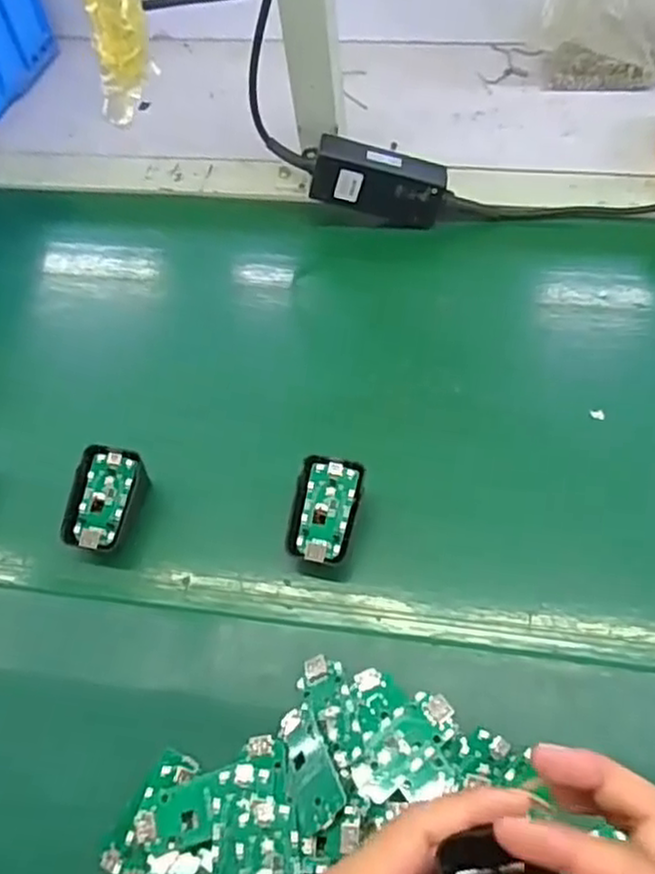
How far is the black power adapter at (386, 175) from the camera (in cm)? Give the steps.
Opposite edges: (313, 167), (444, 204)
Physical span ≈ 11.8 cm
Span in pixels = √((444 − 313)² + (204 − 167)²) = 136 px
Focal length ≈ 700 px
Depth = focal length × physical span / span in pixels = 700 × 11.8 / 136 = 60.7 cm
